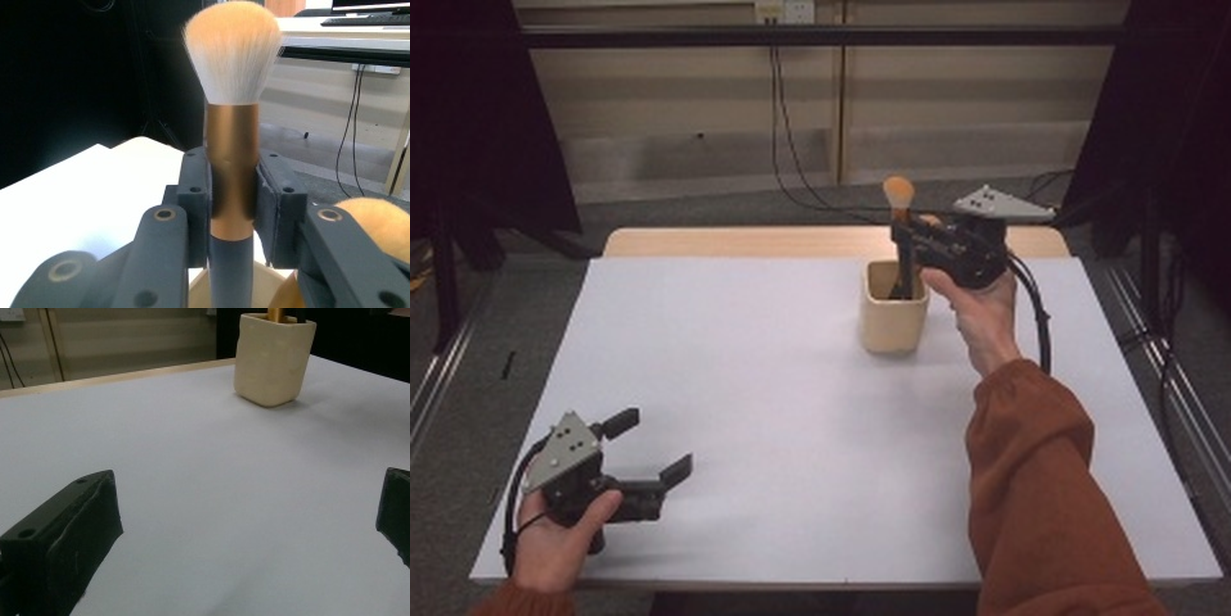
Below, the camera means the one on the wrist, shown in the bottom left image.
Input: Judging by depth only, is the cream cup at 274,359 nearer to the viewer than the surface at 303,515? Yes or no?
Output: No
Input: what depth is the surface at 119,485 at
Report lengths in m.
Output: 0.237 meters
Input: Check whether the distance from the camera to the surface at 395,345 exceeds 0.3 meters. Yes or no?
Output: Yes
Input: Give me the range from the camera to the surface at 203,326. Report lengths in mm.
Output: 1737 millimeters
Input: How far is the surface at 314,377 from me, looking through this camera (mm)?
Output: 519 millimeters
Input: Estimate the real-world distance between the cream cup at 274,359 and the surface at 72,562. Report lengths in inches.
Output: 13.3 inches
